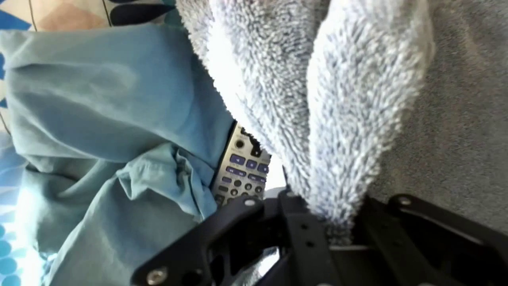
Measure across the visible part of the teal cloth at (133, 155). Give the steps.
Physical span ≈ 14.7 cm
Edge pixels: (28, 160), (221, 151)
Apparent span = √((221 − 28)² + (160 − 151)²) = 193 px
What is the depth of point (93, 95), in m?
0.188
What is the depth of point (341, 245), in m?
0.110
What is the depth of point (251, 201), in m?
0.120
